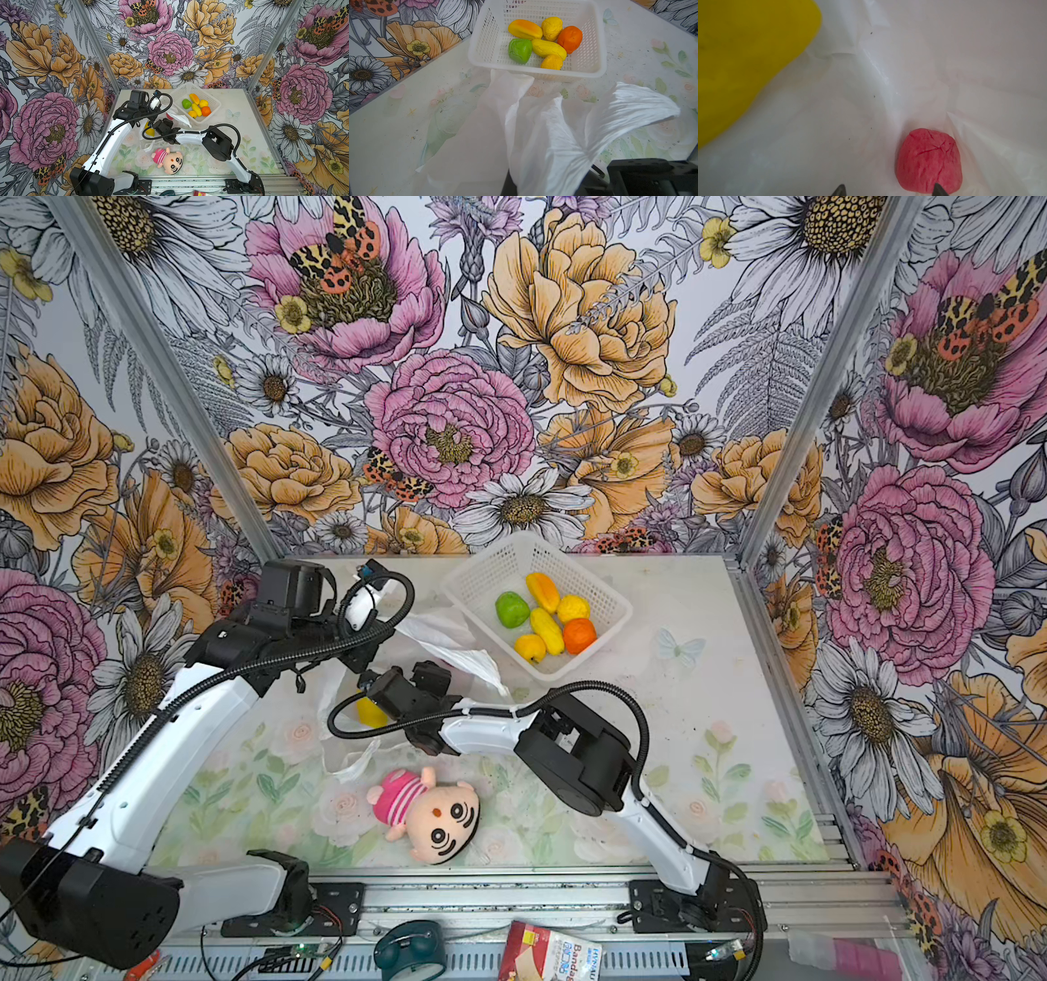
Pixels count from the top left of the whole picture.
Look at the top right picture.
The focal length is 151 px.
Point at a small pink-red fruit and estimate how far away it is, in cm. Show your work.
Location: (930, 161)
Endpoints: (896, 160), (960, 162)
Size in the image = √((960 - 896)² + (162 - 160)²) = 64 px
Actual size ≈ 6.8 cm
Distance = focal length × actual size / size in the image = 151 × 6.8 / 64 = 16.0 cm
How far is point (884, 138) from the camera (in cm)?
17.1
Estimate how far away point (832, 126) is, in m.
0.127
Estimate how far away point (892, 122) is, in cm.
18.5
